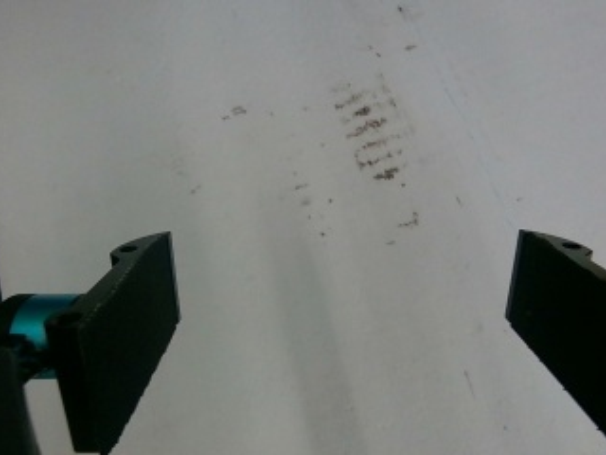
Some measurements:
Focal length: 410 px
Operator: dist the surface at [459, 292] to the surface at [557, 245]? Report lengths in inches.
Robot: About 6.5 in
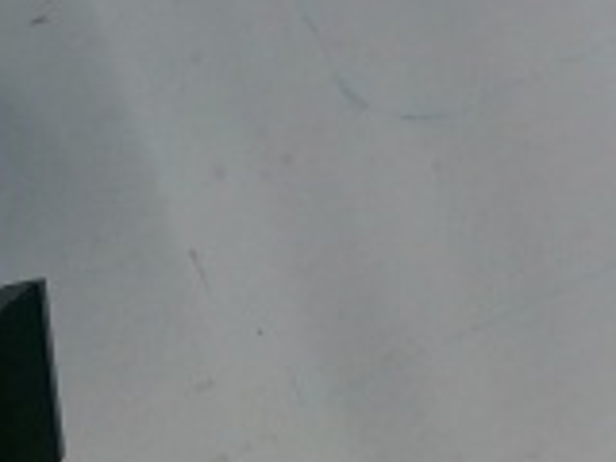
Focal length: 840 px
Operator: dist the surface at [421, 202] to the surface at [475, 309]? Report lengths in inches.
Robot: About 1.7 in
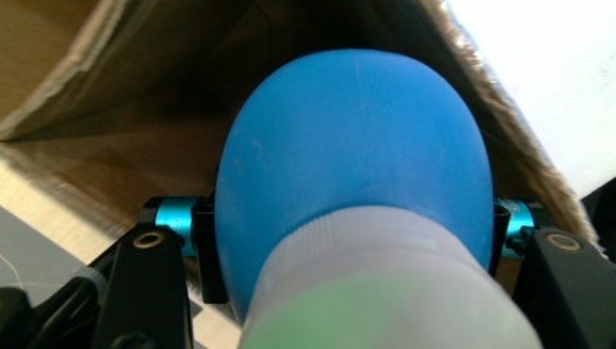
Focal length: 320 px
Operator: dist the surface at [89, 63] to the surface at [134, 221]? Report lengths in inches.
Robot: About 1.6 in
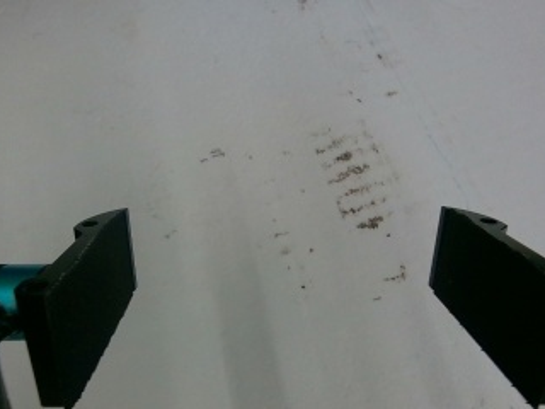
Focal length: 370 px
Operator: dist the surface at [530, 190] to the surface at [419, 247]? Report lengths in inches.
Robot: About 3.3 in
